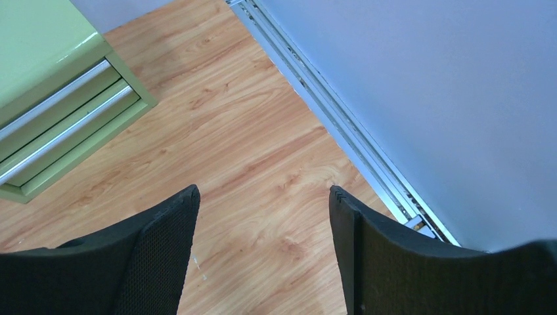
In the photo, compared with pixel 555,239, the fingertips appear higher.
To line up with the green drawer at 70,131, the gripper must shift left.
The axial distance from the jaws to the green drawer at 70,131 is 22.8 cm.
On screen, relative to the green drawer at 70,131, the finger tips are lower.
